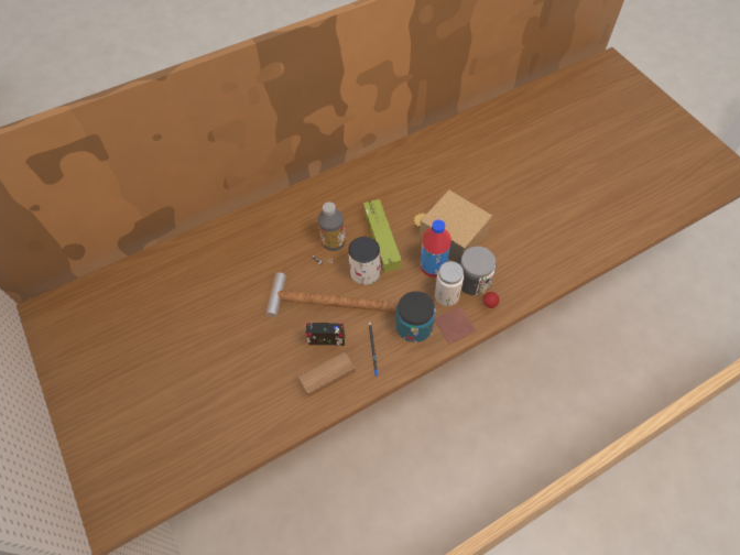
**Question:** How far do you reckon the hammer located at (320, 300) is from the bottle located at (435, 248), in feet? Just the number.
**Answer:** 1.0

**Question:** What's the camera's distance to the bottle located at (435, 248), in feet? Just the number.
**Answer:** 4.5

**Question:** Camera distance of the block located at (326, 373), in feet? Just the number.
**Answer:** 4.3

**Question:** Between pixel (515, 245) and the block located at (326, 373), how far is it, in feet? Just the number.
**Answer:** 1.9

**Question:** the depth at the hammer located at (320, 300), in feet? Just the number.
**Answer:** 4.7

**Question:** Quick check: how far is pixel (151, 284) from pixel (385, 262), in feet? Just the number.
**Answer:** 1.9

